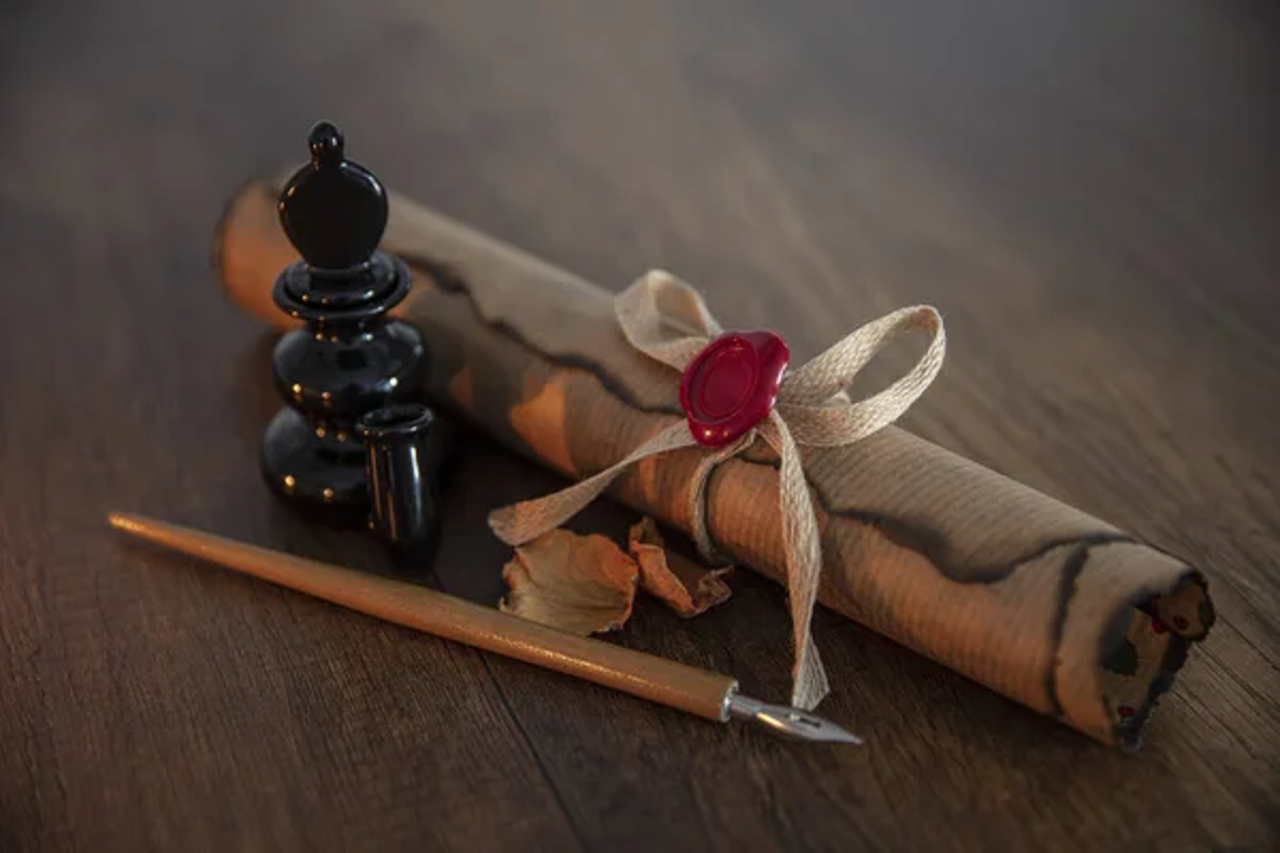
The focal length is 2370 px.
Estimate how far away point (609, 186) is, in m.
0.73
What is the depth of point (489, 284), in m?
0.60
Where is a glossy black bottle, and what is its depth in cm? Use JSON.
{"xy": [336, 335], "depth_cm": 55.6}
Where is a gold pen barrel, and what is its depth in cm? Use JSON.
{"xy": [455, 621], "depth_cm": 52.8}
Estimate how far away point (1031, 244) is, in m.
0.69
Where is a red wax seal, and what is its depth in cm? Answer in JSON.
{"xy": [732, 384], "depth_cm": 53.2}
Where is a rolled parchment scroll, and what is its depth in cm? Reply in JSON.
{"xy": [871, 497], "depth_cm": 52.1}
